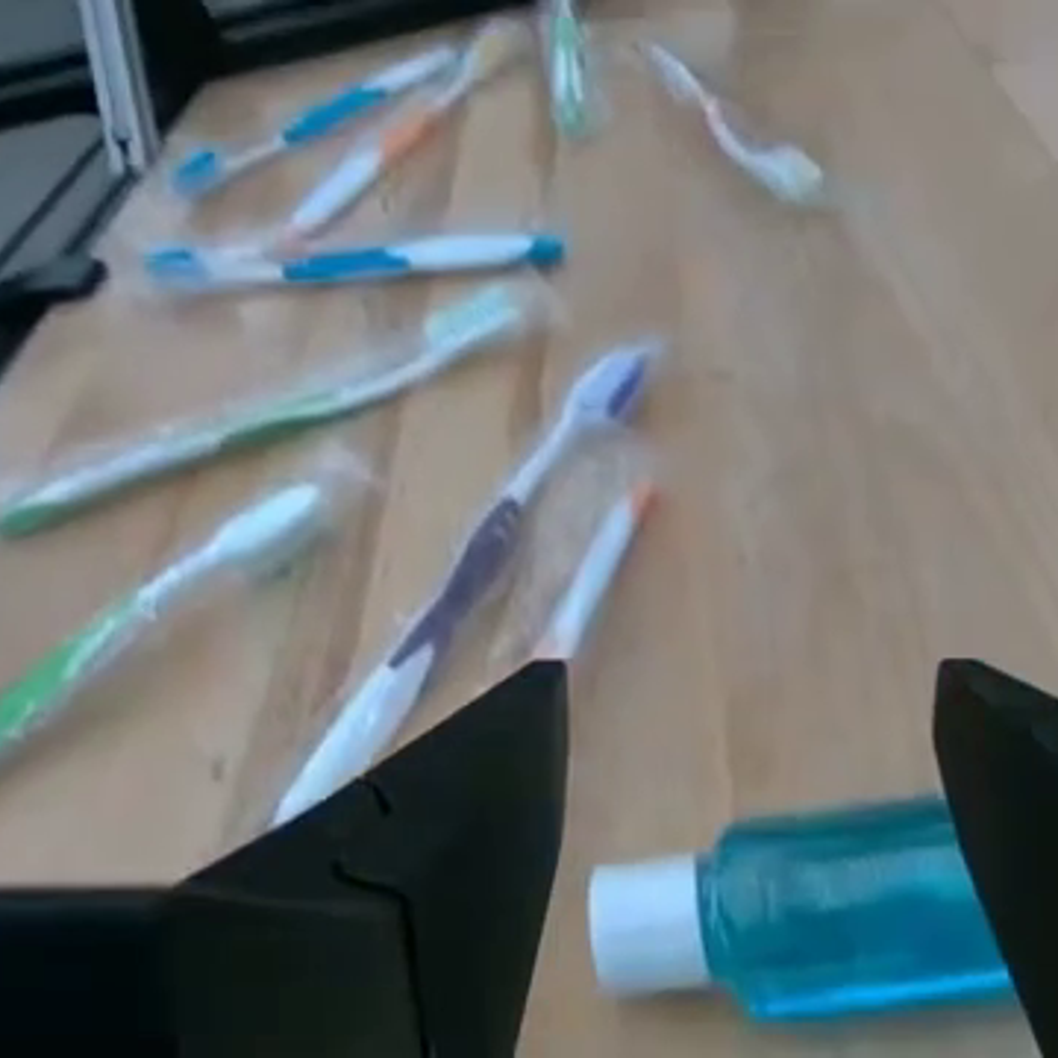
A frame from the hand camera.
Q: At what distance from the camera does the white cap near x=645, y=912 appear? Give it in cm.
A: 16.7 cm
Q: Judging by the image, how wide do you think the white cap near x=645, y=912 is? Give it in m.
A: 0.019 m
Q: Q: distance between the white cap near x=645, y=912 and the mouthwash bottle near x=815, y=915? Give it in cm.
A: 3.0 cm
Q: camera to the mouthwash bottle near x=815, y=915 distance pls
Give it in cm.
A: 16.2 cm
